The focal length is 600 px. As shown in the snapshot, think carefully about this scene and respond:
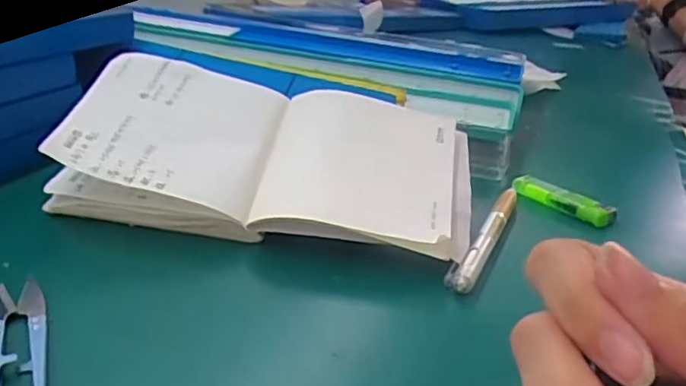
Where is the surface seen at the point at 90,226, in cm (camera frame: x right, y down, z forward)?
(-14.8, 1.9, 35.2)

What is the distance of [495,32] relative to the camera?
1.09 m

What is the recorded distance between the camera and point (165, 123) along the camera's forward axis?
36.8cm

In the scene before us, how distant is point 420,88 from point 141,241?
30.4 centimetres

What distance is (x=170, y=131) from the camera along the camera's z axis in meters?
0.36

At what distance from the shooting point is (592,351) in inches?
5.67

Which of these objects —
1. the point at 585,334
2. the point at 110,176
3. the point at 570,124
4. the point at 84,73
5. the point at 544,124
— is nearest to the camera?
the point at 585,334

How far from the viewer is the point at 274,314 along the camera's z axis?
0.34 metres

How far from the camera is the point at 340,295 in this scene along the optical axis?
1.100 ft

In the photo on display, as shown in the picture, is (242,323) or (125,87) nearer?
(242,323)

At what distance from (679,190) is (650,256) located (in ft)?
0.34

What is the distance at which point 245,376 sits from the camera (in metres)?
0.34

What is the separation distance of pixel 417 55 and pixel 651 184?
0.44 m

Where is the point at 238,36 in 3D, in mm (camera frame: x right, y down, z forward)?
(-111, -166, 638)

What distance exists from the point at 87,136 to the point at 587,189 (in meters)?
0.66

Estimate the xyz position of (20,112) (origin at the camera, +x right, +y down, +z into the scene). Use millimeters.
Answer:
(-204, -51, 381)

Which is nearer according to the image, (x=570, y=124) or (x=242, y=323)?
(x=242, y=323)

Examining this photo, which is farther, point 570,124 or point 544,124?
point 570,124

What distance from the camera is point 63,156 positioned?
12.85 inches

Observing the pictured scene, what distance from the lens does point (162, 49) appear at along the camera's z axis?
497mm

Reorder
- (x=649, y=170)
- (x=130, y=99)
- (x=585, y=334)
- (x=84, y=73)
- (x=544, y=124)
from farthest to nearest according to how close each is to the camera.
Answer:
(x=649, y=170)
(x=544, y=124)
(x=84, y=73)
(x=130, y=99)
(x=585, y=334)

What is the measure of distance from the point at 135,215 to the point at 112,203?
1.4 centimetres

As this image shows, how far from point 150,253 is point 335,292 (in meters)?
0.11
